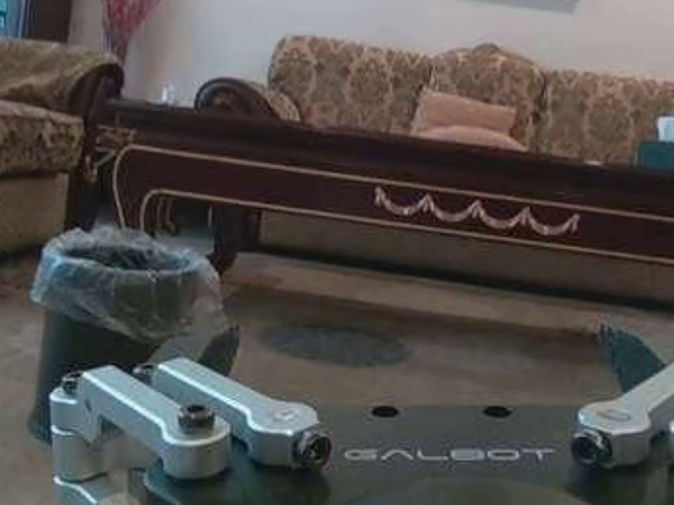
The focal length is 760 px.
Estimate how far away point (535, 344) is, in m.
2.075
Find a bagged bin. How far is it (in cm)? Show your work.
Location: (129, 300)
Edges: (41, 342), (216, 277)
Span in pixels = sqrt((216 - 41)**2 + (342 - 277)**2) = 187 px
Physical span ~ 27.8 cm
Depth = focal length * physical span / span in pixels = 760 * 27.8 / 187 = 113.0 cm
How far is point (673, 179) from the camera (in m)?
1.631
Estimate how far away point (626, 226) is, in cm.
167.6
